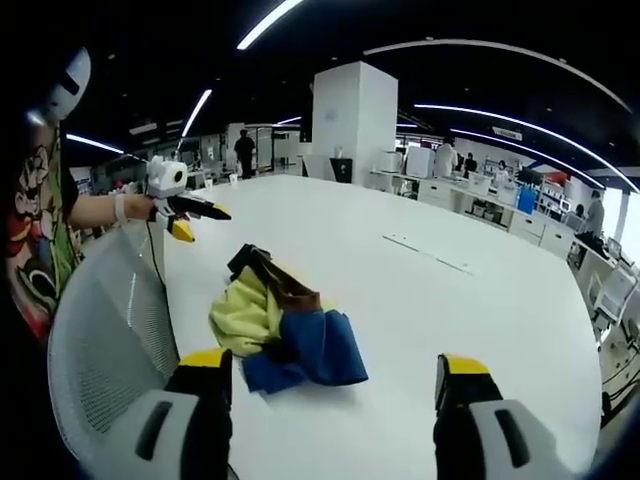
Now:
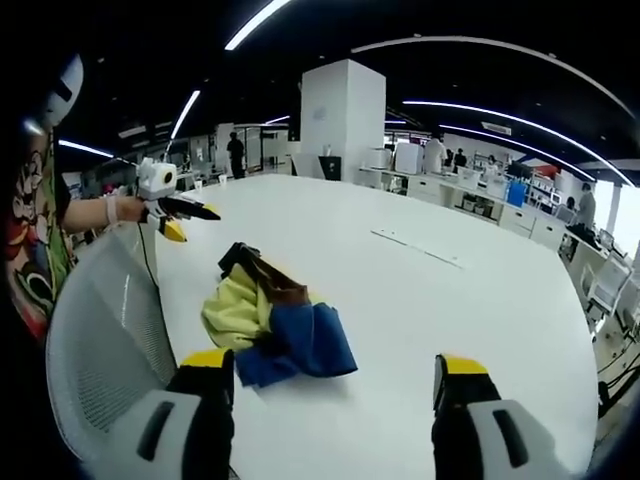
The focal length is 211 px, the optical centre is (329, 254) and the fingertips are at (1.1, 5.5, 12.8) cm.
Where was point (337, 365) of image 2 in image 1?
[347, 374]
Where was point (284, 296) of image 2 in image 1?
[295, 302]
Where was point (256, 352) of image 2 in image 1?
[264, 357]
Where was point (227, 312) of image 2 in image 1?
[235, 316]
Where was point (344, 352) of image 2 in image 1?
[355, 361]
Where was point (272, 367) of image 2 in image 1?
[281, 373]
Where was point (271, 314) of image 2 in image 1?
[282, 320]
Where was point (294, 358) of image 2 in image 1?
[304, 365]
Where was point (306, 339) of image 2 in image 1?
[317, 346]
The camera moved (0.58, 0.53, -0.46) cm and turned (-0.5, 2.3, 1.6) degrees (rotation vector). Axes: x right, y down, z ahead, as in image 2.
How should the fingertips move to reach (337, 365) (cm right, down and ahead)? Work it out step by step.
In image 1: (347, 374)
Lens distortion: too large to triangulate
Depth ~ 19.5 cm
Right of the camera ~ 0.8 cm
Down from the camera ~ 11.3 cm
From the fingertips = (right, down, depth) - fingertips = (0.8, 11.3, 19.5) - (1.1, 5.5, 12.8) = (-0.3, 5.8, 6.7) cm
Between the fingers? no
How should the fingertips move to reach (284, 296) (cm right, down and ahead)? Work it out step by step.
In image 1: (295, 302)
Lens distortion: small
With the camera's turn undone = (295, 302) rotated by (0.5, -2.3, -1.6) degrees = (288, 301)
Disparity in y = 301 - 296 = 5 px, too small to triangulate
Depth ~ 22.9 cm
Right of the camera ~ -5.1 cm
Down from the camera ~ 4.7 cm
From the fingertips = (right, down, depth) - fingertips = (-5.1, 4.7, 22.9) - (1.1, 5.5, 12.8) = (-6.2, -0.8, 10.1) cm
Between the fingers? no
